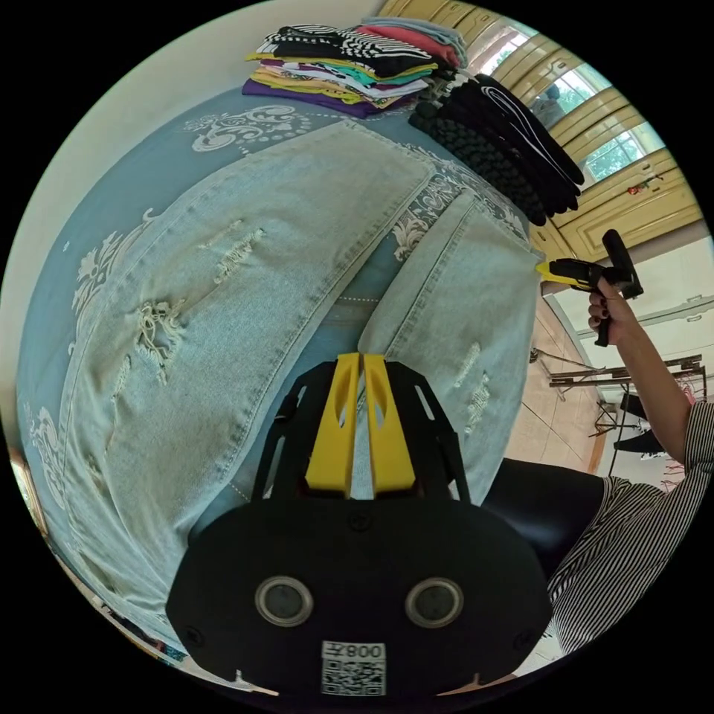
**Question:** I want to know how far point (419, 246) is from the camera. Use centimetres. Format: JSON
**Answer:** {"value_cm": 24.7}

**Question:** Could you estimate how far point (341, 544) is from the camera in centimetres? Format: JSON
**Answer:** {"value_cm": 4.1}

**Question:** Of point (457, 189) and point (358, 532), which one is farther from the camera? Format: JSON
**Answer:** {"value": "point (457, 189)"}

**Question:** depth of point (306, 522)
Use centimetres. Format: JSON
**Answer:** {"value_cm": 4.6}

